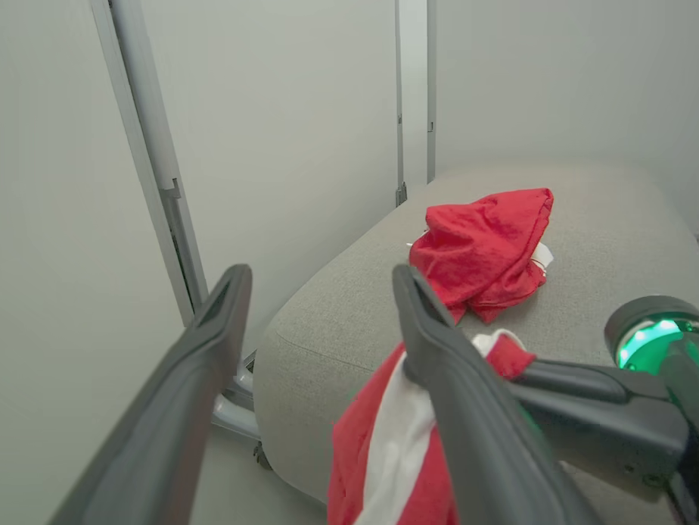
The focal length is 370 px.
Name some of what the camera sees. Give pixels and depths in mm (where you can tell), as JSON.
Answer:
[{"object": "cloth", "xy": [380, 457]}, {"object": "seat", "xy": [605, 214], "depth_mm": 625}]

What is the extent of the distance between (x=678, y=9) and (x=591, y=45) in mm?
207

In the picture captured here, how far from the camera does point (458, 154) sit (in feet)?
4.43

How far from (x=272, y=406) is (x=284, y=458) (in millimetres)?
84

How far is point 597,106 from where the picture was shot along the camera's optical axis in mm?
1106

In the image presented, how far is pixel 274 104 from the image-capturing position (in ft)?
2.58

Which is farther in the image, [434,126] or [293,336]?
[434,126]

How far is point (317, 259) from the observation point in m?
1.04

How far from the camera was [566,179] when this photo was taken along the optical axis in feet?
2.76

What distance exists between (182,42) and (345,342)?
1.762 feet

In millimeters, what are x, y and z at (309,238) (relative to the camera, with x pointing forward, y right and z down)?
(988, -107, -66)

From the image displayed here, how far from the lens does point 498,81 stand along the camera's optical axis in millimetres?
1183

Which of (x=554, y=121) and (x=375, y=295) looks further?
(x=554, y=121)

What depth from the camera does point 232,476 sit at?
0.66 metres

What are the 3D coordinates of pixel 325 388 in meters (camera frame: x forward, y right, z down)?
(0.418, -0.027, 0.140)

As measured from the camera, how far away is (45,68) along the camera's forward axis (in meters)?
0.41

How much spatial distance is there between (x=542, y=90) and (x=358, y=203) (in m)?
0.67

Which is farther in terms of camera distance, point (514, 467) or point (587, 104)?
point (587, 104)
